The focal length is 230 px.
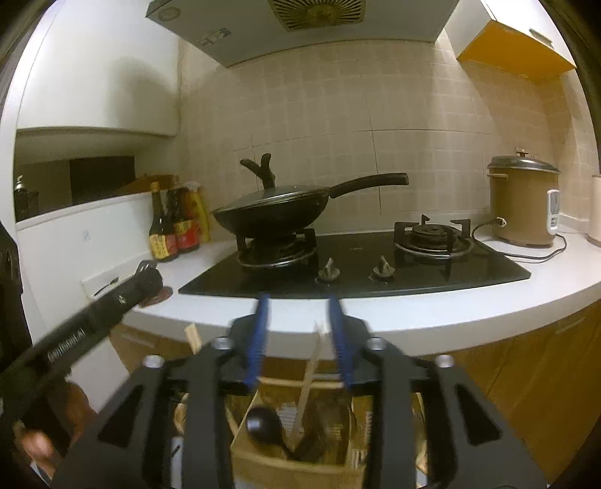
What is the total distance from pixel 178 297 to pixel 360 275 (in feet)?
1.192

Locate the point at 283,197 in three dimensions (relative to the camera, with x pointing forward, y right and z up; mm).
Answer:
(457, -32, 95)

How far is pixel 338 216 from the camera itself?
830mm

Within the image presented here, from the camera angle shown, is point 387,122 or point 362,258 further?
point 387,122

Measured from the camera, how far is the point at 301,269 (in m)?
0.488

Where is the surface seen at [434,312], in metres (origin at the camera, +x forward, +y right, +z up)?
(0.272, 0.186, -0.093)

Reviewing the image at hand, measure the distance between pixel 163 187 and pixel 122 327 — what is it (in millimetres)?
584

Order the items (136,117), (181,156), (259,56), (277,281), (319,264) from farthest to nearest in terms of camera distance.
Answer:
(181,156) > (259,56) > (136,117) > (319,264) > (277,281)

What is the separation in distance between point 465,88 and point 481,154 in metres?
0.279

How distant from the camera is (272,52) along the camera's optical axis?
26.85 inches

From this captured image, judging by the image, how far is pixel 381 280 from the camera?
1.268ft

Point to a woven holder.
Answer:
(286,470)

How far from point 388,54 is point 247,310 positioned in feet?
3.156

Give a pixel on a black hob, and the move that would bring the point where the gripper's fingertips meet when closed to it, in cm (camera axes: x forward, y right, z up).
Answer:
[376, 271], offset (26.7, 13.6, -1.1)

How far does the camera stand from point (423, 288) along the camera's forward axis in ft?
1.089

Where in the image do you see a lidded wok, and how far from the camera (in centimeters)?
(274,214), 47.4 centimeters

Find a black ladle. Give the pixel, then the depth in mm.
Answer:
(263,423), 148 mm

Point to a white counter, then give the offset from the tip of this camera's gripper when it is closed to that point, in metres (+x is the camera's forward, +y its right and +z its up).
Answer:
(432, 320), offset (0.127, 0.174, -0.062)

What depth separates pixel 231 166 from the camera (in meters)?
0.863

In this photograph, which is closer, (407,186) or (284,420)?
(284,420)

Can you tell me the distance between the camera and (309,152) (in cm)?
78.9

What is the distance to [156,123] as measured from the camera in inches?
28.36
